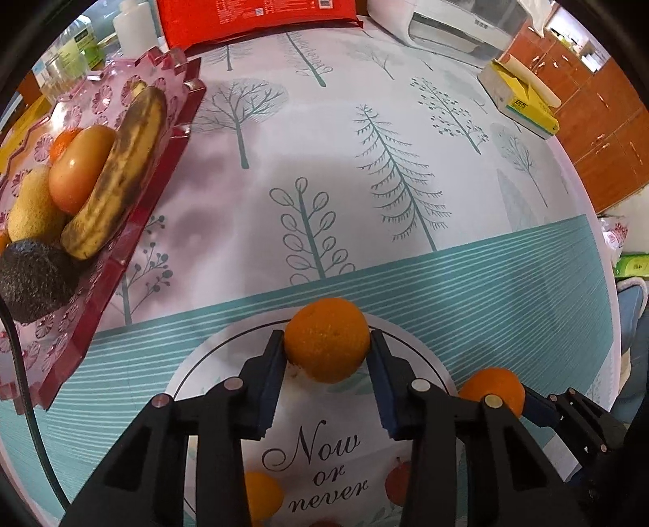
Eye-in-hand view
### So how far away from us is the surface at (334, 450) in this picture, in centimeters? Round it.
12 cm

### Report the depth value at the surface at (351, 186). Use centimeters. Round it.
16 cm

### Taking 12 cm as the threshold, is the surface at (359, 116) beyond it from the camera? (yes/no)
Yes

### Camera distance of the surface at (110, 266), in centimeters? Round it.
6 cm

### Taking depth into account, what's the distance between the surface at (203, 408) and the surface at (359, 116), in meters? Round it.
0.22 m

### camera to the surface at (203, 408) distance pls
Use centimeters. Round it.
6 cm

